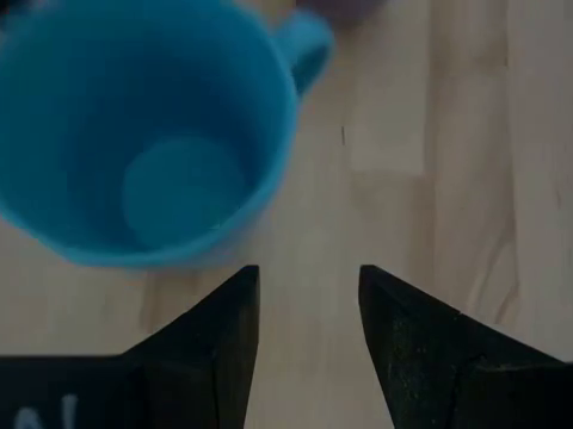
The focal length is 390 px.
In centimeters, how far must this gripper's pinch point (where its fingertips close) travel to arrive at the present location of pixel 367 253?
10.0

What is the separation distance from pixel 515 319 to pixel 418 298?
155mm

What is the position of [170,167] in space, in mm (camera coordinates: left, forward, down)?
(60, 197, -24)

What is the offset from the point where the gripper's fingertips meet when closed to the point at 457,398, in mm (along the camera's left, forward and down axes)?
(-19, -50, 9)

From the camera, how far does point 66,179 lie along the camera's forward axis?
136 millimetres

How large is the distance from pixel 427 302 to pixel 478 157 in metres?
0.169

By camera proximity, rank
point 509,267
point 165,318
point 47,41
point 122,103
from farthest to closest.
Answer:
point 509,267 → point 165,318 → point 122,103 → point 47,41

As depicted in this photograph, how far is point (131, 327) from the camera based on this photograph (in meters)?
0.184

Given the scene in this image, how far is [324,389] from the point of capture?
18.6cm

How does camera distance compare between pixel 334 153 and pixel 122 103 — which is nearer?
pixel 122 103

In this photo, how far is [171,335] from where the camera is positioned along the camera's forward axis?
0.215 feet

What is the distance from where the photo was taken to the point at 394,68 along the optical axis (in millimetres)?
230

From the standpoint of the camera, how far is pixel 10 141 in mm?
108

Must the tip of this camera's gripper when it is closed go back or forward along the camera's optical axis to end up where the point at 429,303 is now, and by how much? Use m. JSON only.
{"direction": "back", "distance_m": 0.029}

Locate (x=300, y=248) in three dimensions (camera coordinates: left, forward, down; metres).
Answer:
(-0.007, 0.200, 0.018)

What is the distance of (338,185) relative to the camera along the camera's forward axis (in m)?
0.210

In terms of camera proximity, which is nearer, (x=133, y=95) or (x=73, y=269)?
(x=133, y=95)

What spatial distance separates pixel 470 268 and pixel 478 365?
165 millimetres

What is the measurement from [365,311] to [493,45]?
0.219 m

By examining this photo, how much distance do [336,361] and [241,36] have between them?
15.0 cm

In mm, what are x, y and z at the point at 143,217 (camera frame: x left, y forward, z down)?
(71, 191, 1)

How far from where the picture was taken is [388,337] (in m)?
0.085

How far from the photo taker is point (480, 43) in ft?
0.784

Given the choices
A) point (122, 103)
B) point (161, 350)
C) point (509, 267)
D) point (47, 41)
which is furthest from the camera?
point (509, 267)

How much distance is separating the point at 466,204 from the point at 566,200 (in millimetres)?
60

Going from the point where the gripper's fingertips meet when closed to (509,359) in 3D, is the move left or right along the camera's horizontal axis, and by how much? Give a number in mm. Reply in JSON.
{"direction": "right", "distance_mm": 26}

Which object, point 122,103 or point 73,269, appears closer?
point 122,103
